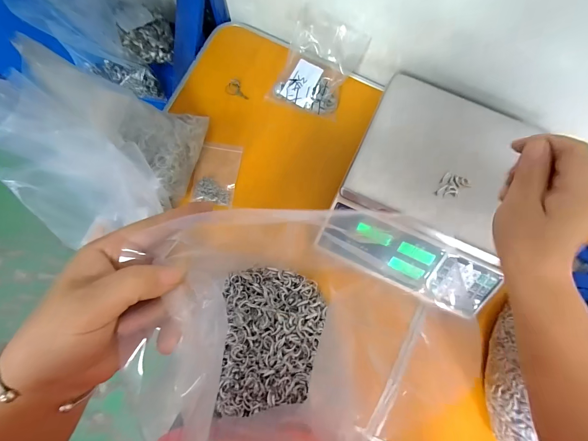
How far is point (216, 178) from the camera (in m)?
0.528
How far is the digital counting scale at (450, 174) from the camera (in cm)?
46.1
